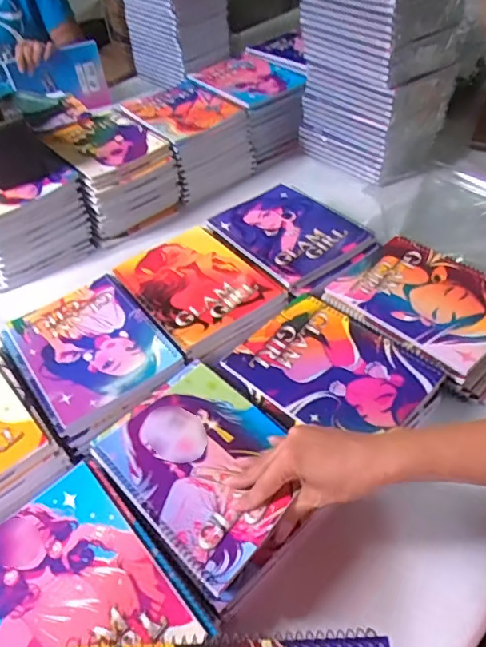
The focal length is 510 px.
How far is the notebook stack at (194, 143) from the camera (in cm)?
94.6
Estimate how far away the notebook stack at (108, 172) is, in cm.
88.7
